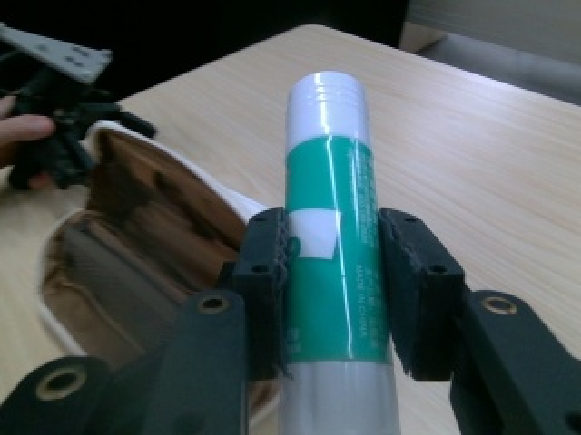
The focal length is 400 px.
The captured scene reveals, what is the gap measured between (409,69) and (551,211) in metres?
0.29

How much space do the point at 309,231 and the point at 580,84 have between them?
77.50 inches

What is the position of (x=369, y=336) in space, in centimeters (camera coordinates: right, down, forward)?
(1.7, 2.6, 8.5)

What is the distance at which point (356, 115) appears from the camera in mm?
132

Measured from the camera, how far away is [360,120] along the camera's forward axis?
0.13 metres

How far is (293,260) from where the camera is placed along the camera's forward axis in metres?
0.10

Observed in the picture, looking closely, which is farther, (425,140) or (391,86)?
(391,86)

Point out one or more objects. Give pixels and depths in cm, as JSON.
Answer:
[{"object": "green-and-white glue stick", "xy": [327, 218], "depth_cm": 9.7}]

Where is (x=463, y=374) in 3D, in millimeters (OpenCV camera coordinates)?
(32, 29, 72)

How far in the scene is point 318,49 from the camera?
23.79 inches

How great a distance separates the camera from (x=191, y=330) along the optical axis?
6.1 cm

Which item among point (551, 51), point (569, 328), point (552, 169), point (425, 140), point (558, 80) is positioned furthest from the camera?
point (558, 80)

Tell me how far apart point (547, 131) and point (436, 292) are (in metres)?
0.43

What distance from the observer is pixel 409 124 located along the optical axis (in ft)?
1.45

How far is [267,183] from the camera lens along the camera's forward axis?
388 mm

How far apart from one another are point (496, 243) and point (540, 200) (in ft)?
0.24

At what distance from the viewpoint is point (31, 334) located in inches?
11.50

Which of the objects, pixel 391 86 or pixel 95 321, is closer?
pixel 95 321
